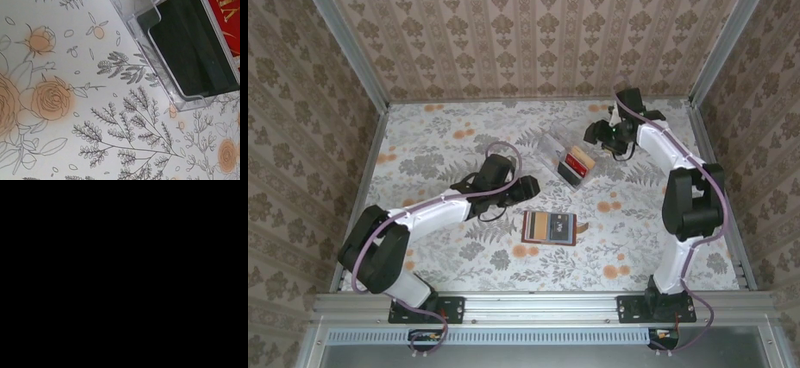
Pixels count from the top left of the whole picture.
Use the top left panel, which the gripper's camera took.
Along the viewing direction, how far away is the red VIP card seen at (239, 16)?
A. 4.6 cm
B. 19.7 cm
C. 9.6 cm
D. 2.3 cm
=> B
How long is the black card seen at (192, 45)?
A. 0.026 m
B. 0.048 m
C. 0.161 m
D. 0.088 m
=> D
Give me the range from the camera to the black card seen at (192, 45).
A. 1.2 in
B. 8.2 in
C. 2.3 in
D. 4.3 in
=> B
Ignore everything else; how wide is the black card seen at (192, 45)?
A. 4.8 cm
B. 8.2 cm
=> A
